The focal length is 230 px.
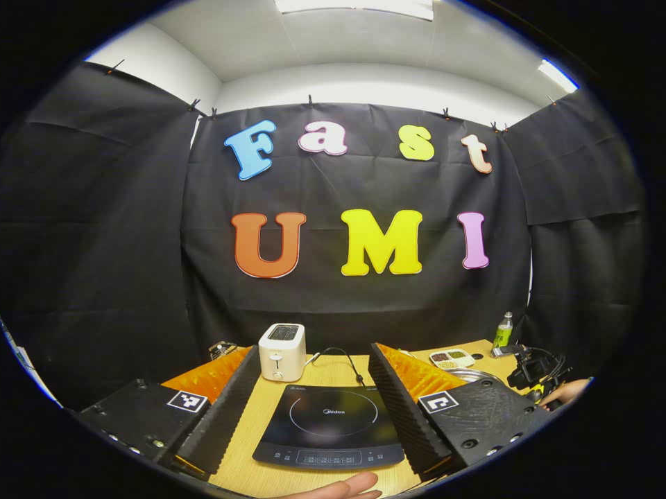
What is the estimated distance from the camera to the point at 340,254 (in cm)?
95.6

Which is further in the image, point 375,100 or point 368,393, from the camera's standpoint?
point 375,100

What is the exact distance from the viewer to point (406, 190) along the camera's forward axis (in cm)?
99.6

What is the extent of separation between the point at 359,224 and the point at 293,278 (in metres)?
0.394

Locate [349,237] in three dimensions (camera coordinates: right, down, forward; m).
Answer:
(0.072, -0.060, 0.964)

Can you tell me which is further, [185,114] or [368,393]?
[185,114]

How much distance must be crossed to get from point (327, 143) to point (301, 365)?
1.094 meters

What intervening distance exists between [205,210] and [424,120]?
1325 millimetres

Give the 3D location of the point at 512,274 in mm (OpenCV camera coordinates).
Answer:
(1057, 155, 980)

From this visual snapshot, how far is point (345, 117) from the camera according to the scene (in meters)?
1.004

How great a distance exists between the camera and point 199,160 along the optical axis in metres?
0.902

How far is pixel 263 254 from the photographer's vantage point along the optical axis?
0.924m

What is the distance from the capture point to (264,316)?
35.47 inches

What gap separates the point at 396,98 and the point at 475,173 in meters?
0.710

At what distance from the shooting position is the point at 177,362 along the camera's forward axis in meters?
0.706

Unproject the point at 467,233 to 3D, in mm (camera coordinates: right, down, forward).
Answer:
(695, -93, 988)

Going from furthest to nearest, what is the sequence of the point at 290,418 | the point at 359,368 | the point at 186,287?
the point at 186,287 > the point at 359,368 > the point at 290,418

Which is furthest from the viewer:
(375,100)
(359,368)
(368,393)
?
(375,100)

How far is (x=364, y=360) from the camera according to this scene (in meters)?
0.747

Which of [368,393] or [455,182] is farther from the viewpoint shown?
[455,182]

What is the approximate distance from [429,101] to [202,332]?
2.013m

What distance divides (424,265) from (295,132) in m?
0.971

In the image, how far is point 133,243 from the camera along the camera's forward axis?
0.600m
